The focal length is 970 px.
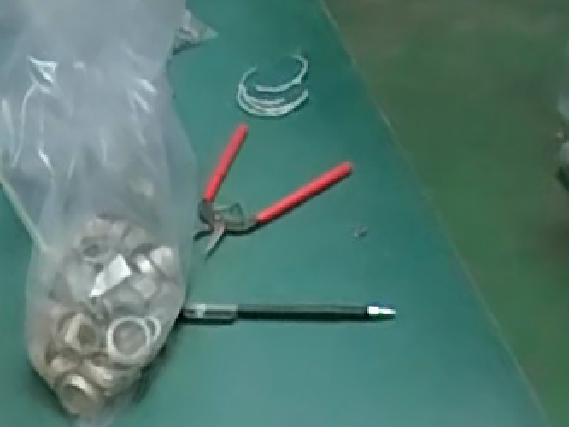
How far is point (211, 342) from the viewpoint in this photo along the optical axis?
0.68 m

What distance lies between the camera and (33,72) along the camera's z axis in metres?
0.64

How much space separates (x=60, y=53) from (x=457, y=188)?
129.1 centimetres

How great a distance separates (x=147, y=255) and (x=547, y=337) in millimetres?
1087

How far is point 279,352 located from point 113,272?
12.7 cm

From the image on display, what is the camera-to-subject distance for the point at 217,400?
25.78 inches

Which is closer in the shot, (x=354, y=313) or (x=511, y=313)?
(x=354, y=313)

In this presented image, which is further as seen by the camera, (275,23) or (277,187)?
(275,23)

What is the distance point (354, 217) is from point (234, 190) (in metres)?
0.10

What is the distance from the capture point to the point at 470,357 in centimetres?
66.0

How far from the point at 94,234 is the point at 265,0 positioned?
0.39 metres

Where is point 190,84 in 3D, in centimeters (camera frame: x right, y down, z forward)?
(-8.7, -12.0, 89.8)

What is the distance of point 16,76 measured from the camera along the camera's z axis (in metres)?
0.64

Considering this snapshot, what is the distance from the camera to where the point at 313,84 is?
89.4 cm

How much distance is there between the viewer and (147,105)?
0.67 m

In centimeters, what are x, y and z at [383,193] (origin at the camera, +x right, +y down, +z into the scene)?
(8.0, -1.6, 78.2)

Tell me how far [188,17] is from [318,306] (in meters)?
0.39

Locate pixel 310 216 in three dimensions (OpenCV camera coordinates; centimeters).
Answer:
(2.0, 0.2, 75.6)

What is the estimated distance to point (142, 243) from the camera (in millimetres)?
731

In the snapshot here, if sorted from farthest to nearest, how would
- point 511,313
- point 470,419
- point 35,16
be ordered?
point 511,313 → point 35,16 → point 470,419

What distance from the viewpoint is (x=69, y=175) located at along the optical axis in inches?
24.18

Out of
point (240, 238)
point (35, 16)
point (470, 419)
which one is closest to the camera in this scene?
point (470, 419)

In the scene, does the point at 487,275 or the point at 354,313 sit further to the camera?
the point at 487,275
